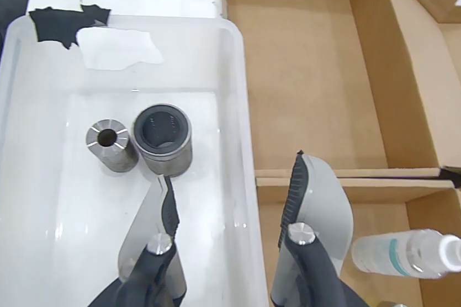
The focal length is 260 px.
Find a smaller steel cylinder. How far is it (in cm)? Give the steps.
Position in the image: (110, 147)
Edges: (93, 124), (134, 166)
Size in pixels = √((134 - 93)² + (166 - 124)²) = 59 px
Actual size ≈ 5.7 cm
Distance = focal length · actual size / size in pixels = 260 · 5.7 / 59 = 25.1 cm
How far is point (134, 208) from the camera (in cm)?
27.7
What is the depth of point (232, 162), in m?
0.26
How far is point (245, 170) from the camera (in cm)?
20.5
